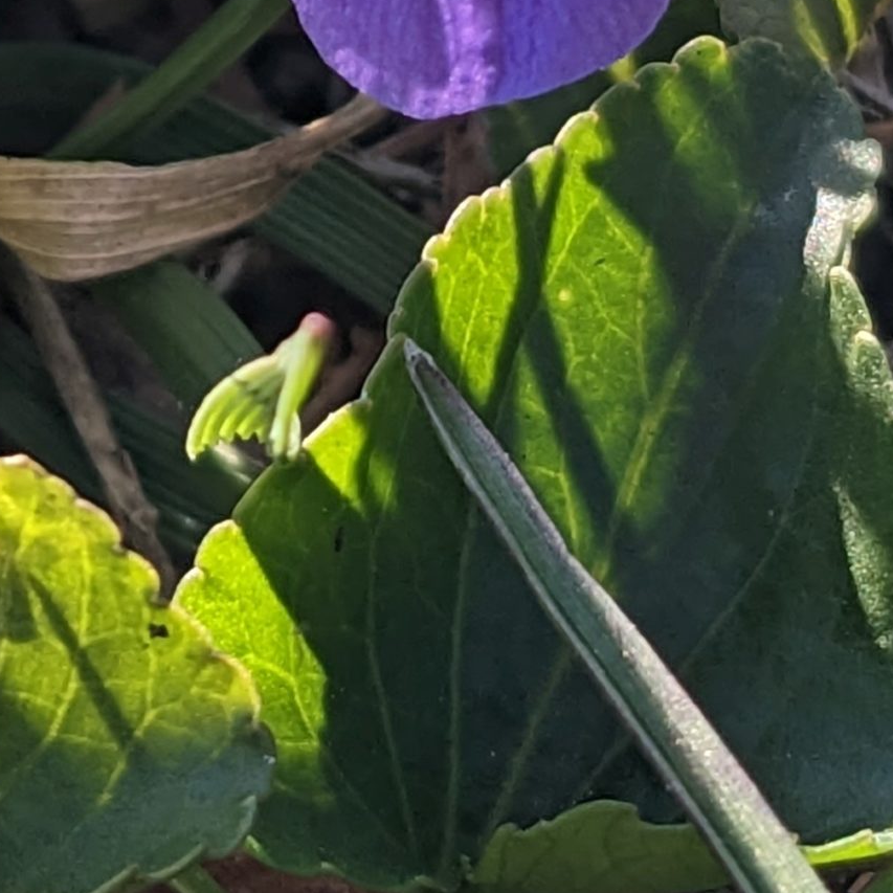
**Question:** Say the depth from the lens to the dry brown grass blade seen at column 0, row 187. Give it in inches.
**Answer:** 3.0 inches

